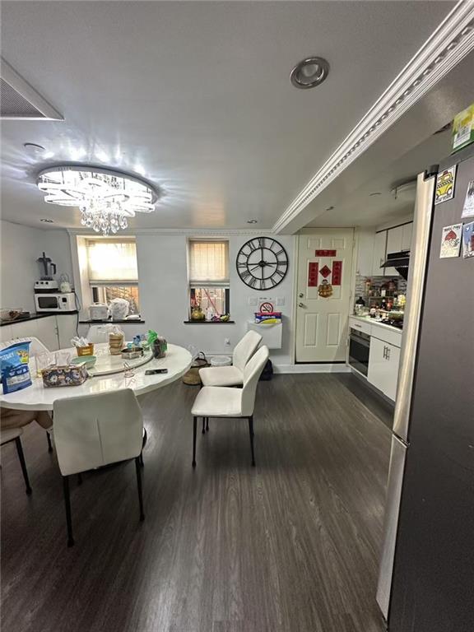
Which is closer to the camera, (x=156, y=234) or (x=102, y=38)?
(x=102, y=38)

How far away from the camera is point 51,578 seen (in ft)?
3.91

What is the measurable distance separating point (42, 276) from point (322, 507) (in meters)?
4.64

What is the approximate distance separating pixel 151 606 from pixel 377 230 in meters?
4.34

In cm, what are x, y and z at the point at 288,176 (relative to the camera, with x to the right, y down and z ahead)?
(39, -106, 185)

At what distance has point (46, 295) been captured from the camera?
371cm

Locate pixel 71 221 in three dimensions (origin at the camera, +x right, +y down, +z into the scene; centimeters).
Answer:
(-222, -126, 325)

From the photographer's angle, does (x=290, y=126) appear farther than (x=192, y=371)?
No

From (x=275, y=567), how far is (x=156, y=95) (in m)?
2.29

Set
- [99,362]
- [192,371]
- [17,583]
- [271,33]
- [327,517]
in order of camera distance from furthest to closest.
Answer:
[192,371] > [99,362] > [327,517] > [17,583] > [271,33]

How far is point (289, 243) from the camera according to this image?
12.4ft

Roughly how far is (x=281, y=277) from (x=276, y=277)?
3.1 inches

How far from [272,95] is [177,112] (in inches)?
17.3

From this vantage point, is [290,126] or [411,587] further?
[290,126]

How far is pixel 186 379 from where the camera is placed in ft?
11.3

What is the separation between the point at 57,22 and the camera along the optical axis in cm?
72

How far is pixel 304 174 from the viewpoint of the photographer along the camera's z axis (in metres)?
1.81

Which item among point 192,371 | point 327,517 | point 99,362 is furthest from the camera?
point 192,371

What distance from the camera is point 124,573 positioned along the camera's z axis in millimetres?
1216

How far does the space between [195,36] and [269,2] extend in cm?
24

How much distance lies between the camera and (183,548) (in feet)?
4.38

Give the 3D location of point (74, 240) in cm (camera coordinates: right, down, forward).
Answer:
(-256, -119, 382)

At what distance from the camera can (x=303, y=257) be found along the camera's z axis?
12.5 ft
